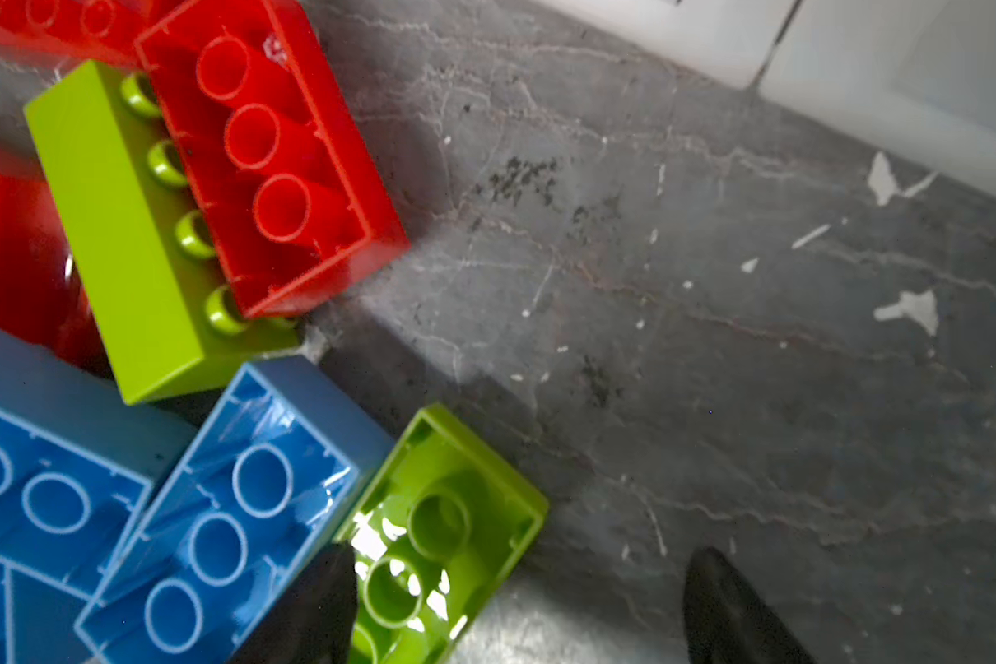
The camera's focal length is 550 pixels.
Operator: how far is the hand from the small blue brick at (267, 484) at the finger tips
In millimetres, please.
Robot: 54
Operator: Give the two-axis move, ignoring depth, that centers the gripper on the green brick at (179, 340). In millimetres, please. Count right and up as positive.
Robot: (-63, +28)
